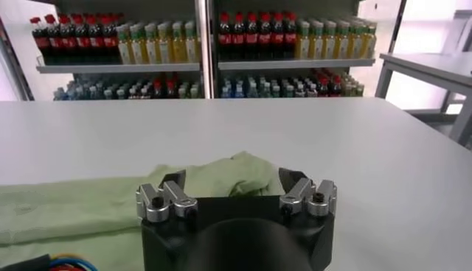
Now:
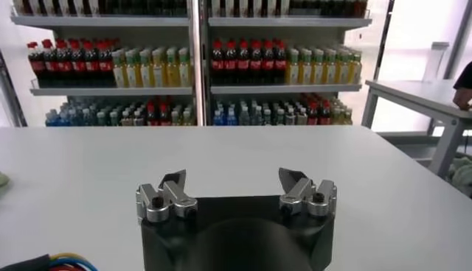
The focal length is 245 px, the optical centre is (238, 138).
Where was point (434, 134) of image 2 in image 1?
[447, 112]
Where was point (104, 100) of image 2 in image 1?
[110, 78]
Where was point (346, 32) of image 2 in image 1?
[361, 2]
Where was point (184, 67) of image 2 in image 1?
[190, 42]
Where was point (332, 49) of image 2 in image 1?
[345, 21]
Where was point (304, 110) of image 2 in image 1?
[314, 86]
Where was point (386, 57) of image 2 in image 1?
[403, 29]
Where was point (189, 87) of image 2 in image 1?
[197, 63]
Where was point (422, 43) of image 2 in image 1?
[442, 12]
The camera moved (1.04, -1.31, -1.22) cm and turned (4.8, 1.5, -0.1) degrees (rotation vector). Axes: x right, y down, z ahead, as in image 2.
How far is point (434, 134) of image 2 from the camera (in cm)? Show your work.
Match in image 1: (447, 112)
Lens distortion: small
With the camera's turn undone = (447, 112) rotated by (-4.8, -1.5, 0.1) degrees = (435, 133)
Parallax in x = 435 − 434 = 1 px, too small to triangulate
Depth ≈ 223.9 cm
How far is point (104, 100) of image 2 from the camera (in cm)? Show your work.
Match in image 1: (110, 78)
Lens distortion: small
With the camera's turn undone = (110, 78) rotated by (-4.8, -1.5, 0.1) degrees = (104, 98)
Parallax in y = 98 − 100 = -2 px, too small to triangulate
Depth ≈ 161.0 cm
